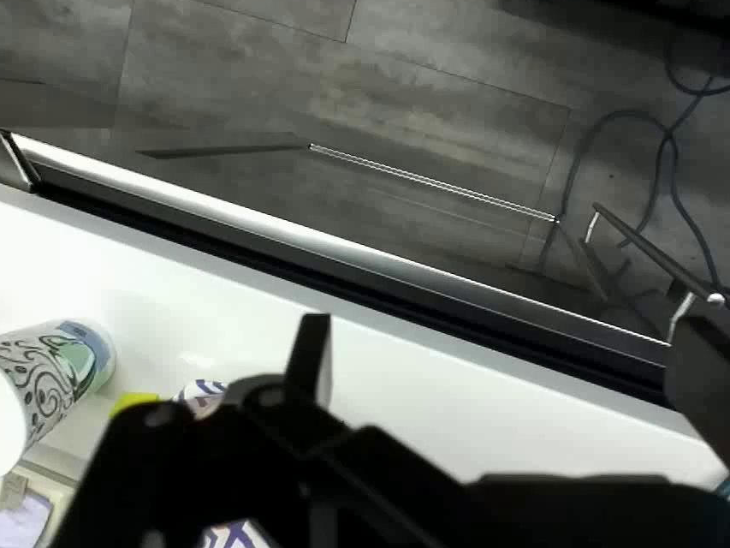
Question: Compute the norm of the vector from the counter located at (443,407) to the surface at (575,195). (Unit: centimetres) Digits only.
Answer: 84.9

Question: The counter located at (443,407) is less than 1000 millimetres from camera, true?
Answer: yes

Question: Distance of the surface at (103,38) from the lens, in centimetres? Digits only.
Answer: 129.8

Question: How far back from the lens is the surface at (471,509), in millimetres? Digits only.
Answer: 79

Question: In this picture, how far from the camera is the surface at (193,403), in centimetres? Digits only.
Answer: 43.2

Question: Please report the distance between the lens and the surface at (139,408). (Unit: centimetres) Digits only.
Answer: 10.9

